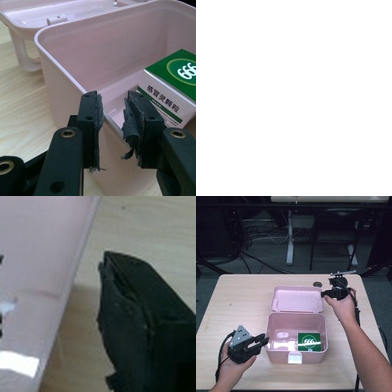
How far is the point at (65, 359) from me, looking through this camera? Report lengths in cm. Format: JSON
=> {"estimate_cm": 24.9}
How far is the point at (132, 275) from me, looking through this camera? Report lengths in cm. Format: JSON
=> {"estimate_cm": 9.4}
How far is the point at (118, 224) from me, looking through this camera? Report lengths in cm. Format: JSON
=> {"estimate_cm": 27.4}
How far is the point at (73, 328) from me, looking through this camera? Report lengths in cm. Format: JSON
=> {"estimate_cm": 25.4}
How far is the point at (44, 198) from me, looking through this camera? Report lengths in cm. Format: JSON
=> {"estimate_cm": 19.8}
